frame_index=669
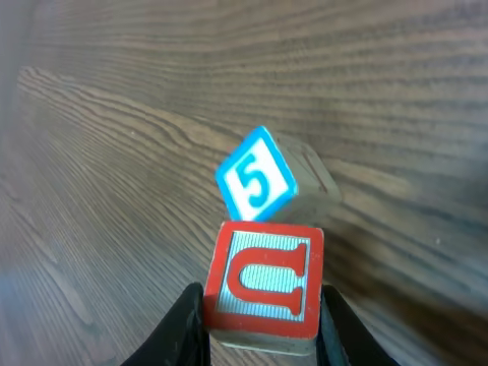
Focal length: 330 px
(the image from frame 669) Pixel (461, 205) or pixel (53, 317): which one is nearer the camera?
pixel (461, 205)

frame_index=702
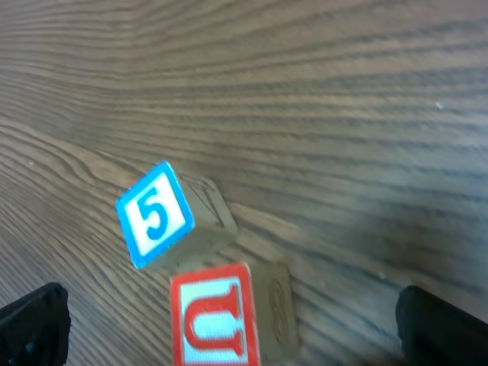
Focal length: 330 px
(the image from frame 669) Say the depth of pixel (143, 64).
0.256 m

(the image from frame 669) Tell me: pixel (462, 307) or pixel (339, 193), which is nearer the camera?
pixel (462, 307)

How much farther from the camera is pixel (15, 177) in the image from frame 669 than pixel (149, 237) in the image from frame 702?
0.355 m

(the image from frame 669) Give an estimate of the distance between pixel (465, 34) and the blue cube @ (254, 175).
0.084 m

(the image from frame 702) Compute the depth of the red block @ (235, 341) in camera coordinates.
0.092 m

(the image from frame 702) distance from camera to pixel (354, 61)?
0.127 m

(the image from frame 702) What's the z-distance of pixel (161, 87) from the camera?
0.179 m

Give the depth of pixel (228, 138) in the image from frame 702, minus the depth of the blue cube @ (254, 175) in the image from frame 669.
0.032 m

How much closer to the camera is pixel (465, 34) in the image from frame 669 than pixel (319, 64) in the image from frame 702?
0.034 m

